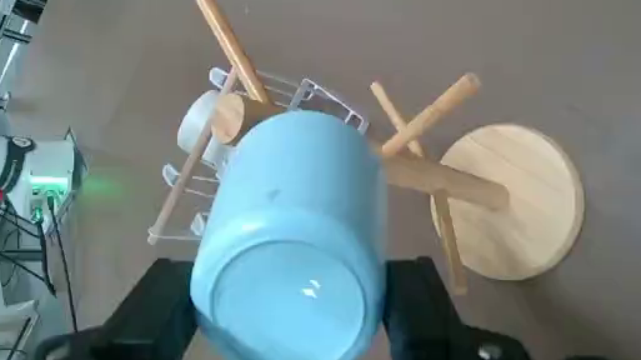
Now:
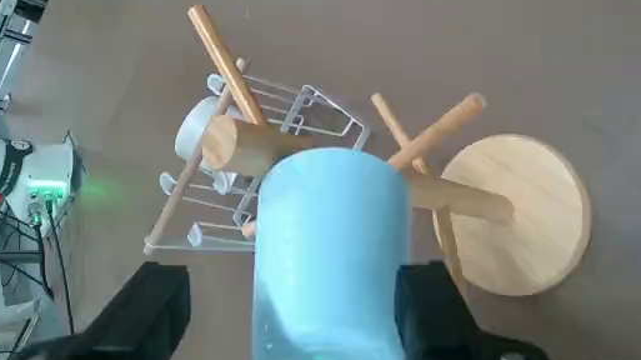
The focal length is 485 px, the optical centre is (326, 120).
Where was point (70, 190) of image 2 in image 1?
[71, 187]
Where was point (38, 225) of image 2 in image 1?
[39, 222]
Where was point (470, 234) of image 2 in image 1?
[467, 220]
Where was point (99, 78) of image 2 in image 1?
[99, 75]
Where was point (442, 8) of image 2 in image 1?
[439, 1]
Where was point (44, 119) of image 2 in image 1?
[44, 117]
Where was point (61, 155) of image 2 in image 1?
[62, 152]
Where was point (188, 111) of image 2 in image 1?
[189, 105]
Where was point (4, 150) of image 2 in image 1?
[5, 147]
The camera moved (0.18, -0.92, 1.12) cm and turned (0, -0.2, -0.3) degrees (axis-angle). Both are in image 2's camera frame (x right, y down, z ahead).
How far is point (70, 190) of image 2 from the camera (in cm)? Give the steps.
Same point in image 1: (71, 187)
Lens distortion: small
Without the rotation = (71, 187) rotated by (0, 0.2, 0.3) degrees = (73, 186)
Shift in y = 186 - 190 = -4 px, too small to triangulate
Depth ~ 112.8 cm
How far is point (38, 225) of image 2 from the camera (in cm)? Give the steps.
Same point in image 1: (39, 222)
Lens distortion: small
Without the rotation = (39, 222) rotated by (0, 0.2, 0.3) degrees = (41, 220)
Shift in y = 220 - 225 = -5 px, too small to triangulate
Depth ~ 112.0 cm
